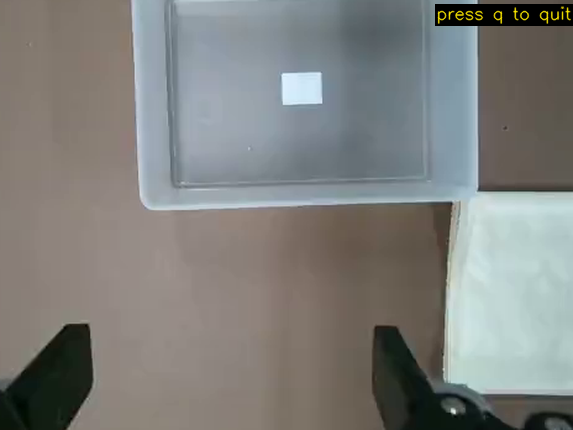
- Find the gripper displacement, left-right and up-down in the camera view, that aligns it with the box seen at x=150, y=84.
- About 107 mm to the left and 101 mm up.
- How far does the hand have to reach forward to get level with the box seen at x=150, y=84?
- About 333 mm.
